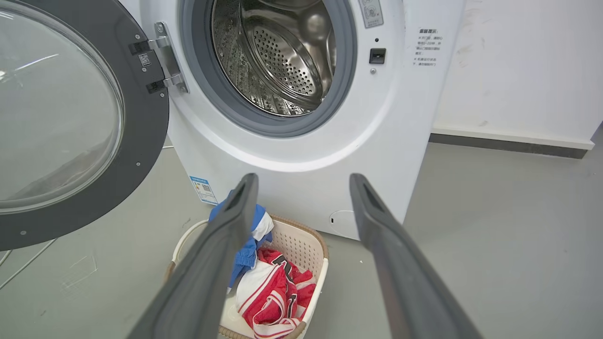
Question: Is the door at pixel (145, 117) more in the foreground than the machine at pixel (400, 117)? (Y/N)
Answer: N

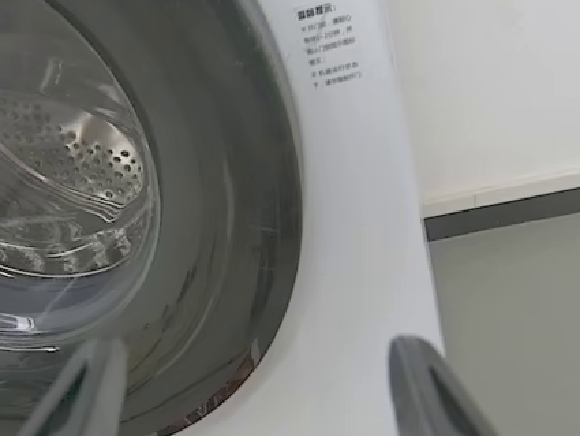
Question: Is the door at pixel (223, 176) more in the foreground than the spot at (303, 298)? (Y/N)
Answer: Y

